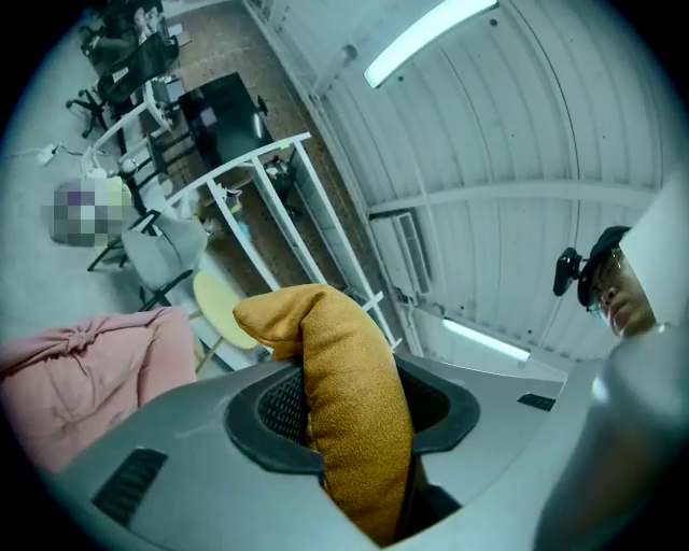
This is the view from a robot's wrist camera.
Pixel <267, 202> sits 181 centimetres from the camera.
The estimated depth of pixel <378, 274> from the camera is 297 centimetres.
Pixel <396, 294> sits 310 centimetres from the camera.
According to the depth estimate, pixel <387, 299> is 321 centimetres from the camera.
